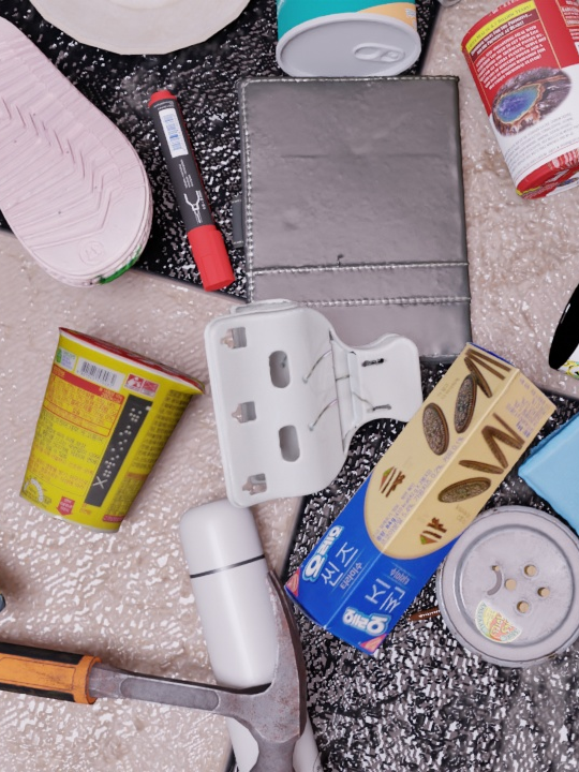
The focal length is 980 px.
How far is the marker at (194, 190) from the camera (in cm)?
69.5
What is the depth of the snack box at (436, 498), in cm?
64.1
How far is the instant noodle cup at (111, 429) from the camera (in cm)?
64.0
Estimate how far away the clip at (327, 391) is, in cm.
65.7
